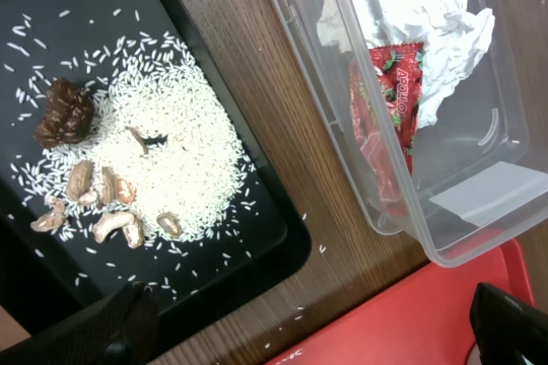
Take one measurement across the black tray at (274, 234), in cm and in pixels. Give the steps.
Real size ≈ 17.4 cm
Edges: (3, 217), (228, 93)
Size in the image = √((228 - 3)² + (217 - 93)²) = 257 px
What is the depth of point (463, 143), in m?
0.318
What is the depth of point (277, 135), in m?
0.267
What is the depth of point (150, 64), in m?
0.227
